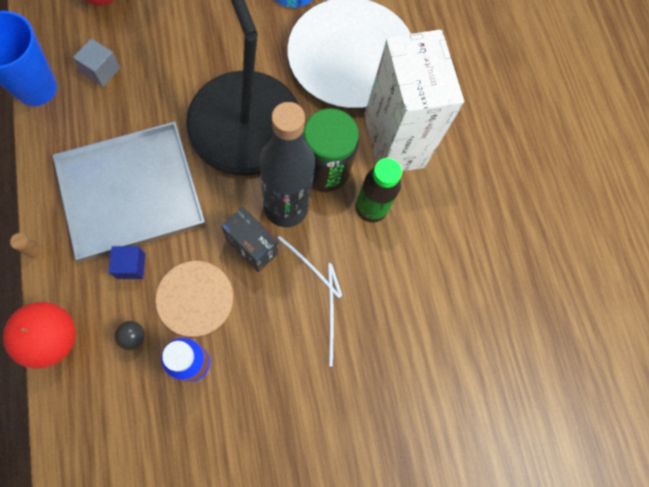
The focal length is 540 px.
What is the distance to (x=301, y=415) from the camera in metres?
0.643

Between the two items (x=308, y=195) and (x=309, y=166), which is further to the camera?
(x=308, y=195)

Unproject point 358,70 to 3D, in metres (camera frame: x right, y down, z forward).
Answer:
(0.048, -0.248, 0.781)

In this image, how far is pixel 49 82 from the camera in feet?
2.339

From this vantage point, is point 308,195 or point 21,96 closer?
point 308,195

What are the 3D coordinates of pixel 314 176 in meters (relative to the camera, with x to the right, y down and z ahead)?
(-0.013, -0.084, 0.681)

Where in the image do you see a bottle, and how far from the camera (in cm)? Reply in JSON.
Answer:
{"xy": [185, 359], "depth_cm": 56.0}

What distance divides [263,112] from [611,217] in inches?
19.22

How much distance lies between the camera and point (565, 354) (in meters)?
0.690

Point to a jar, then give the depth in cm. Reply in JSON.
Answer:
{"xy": [331, 147], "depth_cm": 63.1}

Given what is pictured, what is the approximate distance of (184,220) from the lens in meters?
0.697

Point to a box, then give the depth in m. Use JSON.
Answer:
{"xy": [412, 99], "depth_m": 0.586}

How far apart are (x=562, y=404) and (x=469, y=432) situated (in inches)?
4.72

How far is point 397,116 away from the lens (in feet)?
2.020

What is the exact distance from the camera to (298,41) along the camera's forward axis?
0.773 m

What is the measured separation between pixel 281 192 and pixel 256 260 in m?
0.090

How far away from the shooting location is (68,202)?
69.2cm

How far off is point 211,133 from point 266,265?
192mm

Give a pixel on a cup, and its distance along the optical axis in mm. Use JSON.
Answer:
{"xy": [6, 46], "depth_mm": 692}

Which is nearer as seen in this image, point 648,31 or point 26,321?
point 26,321

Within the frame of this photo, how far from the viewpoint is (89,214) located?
0.690 metres
